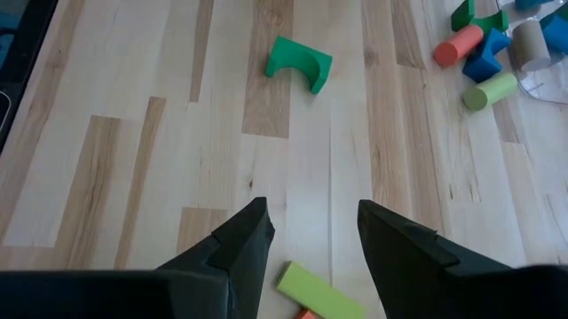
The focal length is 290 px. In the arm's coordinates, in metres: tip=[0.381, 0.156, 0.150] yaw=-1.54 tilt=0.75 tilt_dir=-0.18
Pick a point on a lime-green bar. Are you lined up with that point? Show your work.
Lime-green bar: at (498, 88)
Where the gripper would land if lowered vertically: (267, 246)
Error right in the image: about 0.263 m
Error up in the image: about 0.182 m
Image right, in the arm's axes = (cos(yaw), sin(yaw)) = (cos(-1.54), sin(-1.54)) = (0.031, -1.000)
Image up, in the arm's axes = (-sin(yaw), cos(yaw)) = (1.000, 0.031)
Move = error right * image right + error up * image up = 0.263 * (0.031, -1.000) + 0.182 * (1.000, 0.031) = (0.190, -0.257) m
Target = tip + move = (0.381, 0.156) + (0.190, -0.257) = (0.571, -0.101) m
Length of the move = sqrt(0.190^2 + (-0.257)^2) = 0.320 m
Lined up (within 0.02 m)? 0.320 >= 0.02, so no
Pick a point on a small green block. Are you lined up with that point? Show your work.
Small green block: at (495, 21)
Where the gripper would land if lowered vertically: (267, 246)
Error right in the image: about 0.289 m
Error up in the image: about 0.290 m
Image right, in the arm's axes = (cos(yaw), sin(yaw)) = (cos(-1.54), sin(-1.54)) = (0.031, -1.000)
Image up, in the arm's axes = (-sin(yaw), cos(yaw)) = (1.000, 0.031)
Move = error right * image right + error up * image up = 0.289 * (0.031, -1.000) + 0.290 * (1.000, 0.031) = (0.299, -0.280) m
Target = tip + move = (0.381, 0.156) + (0.299, -0.280) = (0.680, -0.124) m
Length of the move = sqrt(0.299^2 + (-0.280)^2) = 0.410 m
Lined up (within 0.02 m)? 0.410 >= 0.02, so no
